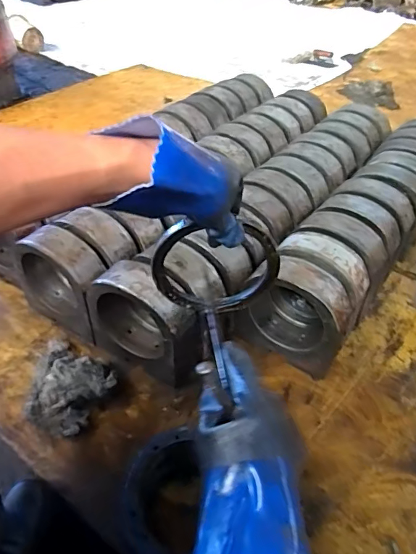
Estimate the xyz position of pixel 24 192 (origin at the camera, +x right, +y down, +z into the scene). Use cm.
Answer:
(-13.4, -6.1, 31.8)

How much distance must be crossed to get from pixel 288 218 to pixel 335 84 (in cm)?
181.0

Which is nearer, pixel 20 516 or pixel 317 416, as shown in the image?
pixel 20 516

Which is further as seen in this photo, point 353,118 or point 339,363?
point 353,118

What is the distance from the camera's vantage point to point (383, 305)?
118.6 centimetres

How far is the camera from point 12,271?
121.3cm

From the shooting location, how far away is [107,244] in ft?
3.278

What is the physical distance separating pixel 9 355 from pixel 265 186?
77.3 cm

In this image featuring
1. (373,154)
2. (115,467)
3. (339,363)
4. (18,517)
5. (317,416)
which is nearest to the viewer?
(18,517)

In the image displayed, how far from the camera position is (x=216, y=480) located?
330 mm

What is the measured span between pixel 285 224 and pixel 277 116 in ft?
1.865

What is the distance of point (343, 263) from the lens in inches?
36.73

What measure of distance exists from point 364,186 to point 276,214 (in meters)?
0.259

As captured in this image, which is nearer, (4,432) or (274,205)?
(4,432)

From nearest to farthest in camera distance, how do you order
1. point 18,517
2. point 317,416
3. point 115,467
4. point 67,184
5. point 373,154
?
point 67,184 → point 18,517 → point 115,467 → point 317,416 → point 373,154

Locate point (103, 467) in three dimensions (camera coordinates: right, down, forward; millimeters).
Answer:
(-201, 367, 840)

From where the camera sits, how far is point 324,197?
123.8 cm

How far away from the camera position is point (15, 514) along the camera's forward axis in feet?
2.419

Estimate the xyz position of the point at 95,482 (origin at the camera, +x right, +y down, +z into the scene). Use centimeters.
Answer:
(-21.0, 38.5, 81.7)

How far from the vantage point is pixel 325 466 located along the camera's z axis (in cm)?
85.3

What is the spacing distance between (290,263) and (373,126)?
0.860 metres

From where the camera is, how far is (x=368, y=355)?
106.1 centimetres

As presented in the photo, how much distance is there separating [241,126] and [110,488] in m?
1.126
